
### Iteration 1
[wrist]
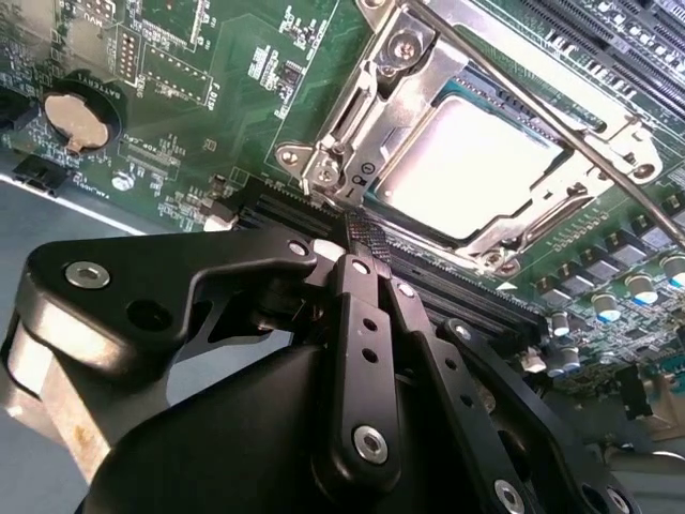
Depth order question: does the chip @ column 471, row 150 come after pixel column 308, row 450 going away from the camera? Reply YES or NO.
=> YES.
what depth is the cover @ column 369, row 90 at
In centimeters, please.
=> 11.4 centimetres.

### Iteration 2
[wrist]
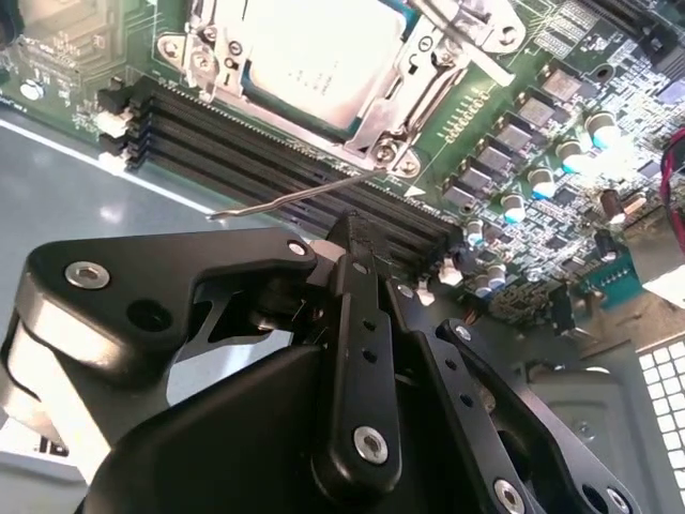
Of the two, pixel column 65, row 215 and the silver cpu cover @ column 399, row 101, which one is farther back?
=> Pixel column 65, row 215.
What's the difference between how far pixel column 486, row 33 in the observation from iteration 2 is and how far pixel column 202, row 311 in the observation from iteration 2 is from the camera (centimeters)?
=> 2.9 centimetres.
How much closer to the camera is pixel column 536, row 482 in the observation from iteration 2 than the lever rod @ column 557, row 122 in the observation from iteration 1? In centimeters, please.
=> 2.6 centimetres.
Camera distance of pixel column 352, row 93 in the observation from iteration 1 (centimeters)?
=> 11.7 centimetres.
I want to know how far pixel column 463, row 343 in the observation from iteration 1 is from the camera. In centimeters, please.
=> 11.2 centimetres.
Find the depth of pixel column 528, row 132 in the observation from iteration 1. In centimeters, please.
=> 11.8 centimetres.
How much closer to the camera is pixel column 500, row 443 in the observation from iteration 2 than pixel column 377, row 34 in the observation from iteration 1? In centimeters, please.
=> 2.9 centimetres.
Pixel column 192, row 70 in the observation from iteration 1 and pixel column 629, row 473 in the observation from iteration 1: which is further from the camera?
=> Pixel column 629, row 473 in the observation from iteration 1.
